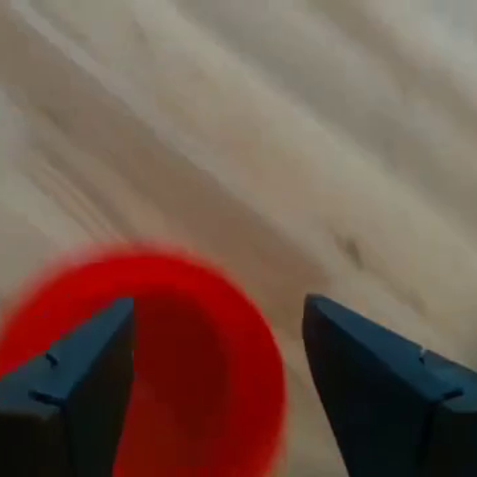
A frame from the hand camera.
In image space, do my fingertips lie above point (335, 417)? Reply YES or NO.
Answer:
YES.
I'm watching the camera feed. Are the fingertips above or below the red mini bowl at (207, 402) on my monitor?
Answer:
Above.
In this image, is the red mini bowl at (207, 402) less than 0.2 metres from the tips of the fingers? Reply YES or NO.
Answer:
YES.
